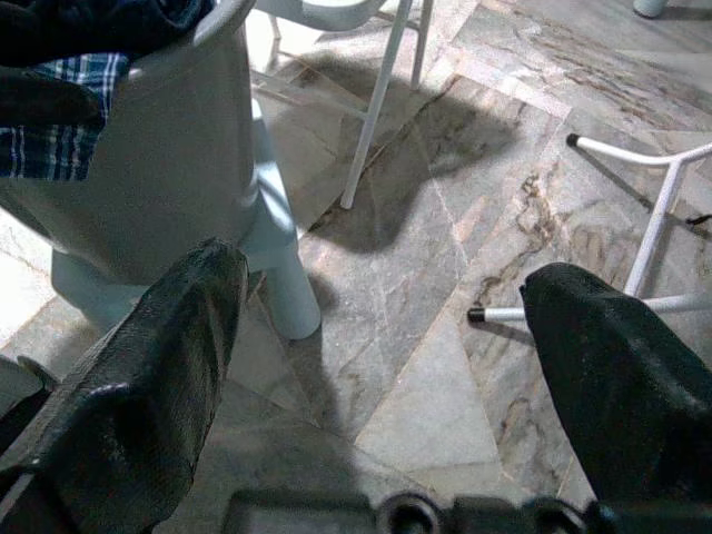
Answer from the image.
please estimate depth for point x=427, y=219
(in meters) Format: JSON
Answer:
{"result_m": 0.94}
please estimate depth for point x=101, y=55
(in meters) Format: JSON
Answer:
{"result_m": 0.26}
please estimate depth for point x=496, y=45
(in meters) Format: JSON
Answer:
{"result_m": 1.24}
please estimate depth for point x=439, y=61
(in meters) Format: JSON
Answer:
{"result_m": 1.18}
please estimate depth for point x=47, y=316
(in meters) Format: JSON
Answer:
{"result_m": 0.80}
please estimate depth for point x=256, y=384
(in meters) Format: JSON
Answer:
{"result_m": 0.76}
